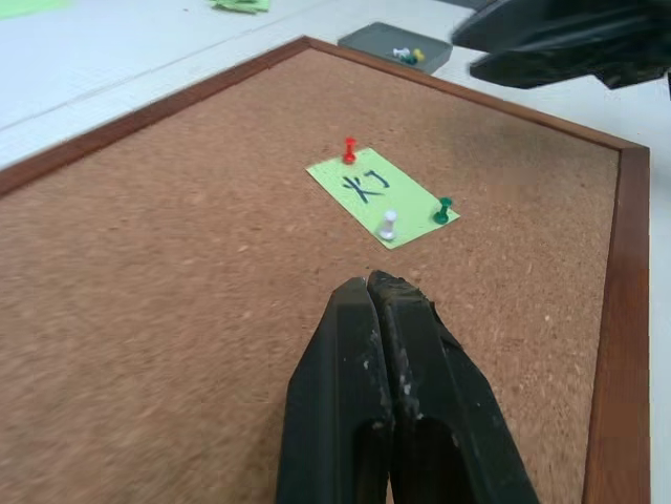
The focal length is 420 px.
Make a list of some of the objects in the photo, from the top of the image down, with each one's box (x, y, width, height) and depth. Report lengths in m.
gray plastic tray: [338, 22, 114, 52]; 0.420 m
cork board: [0, 39, 647, 465]; 0.164 m
red push pin: [343, 136, 13, 29]; 0.241 m
green paper note: [307, 148, 140, 101]; 0.228 m
green push pin: [433, 197, 19, 28]; 0.210 m
white push pin: [378, 210, 19, 30]; 0.196 m

